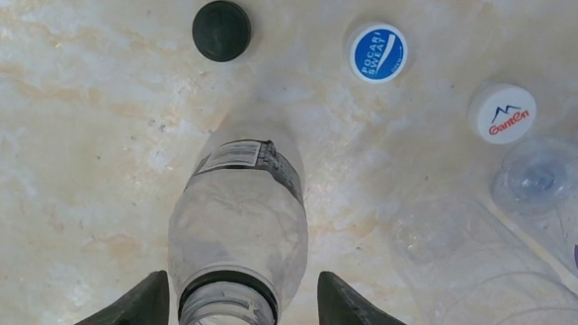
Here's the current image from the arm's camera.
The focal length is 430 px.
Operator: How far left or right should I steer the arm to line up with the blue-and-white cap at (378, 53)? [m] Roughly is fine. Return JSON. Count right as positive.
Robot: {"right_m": 0.07}
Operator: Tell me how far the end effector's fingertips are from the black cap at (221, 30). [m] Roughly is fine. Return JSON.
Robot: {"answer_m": 0.13}
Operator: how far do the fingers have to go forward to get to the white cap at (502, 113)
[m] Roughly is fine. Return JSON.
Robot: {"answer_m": 0.11}
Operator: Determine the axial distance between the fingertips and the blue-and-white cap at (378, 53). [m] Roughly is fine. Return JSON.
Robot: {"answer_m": 0.12}
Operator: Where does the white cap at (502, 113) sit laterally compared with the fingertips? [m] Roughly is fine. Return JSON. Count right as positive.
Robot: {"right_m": 0.14}
